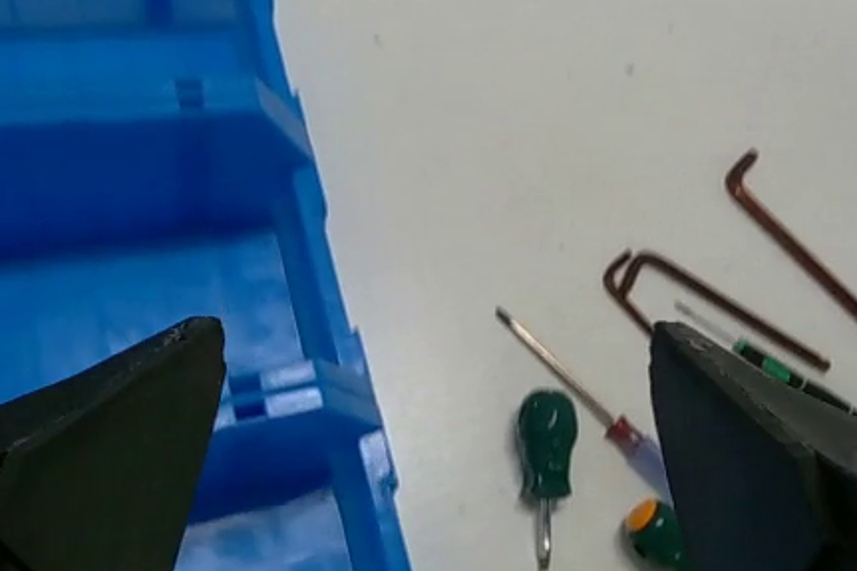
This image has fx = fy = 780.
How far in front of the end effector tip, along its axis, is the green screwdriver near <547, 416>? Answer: 125 mm
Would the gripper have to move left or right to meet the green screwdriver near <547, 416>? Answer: right
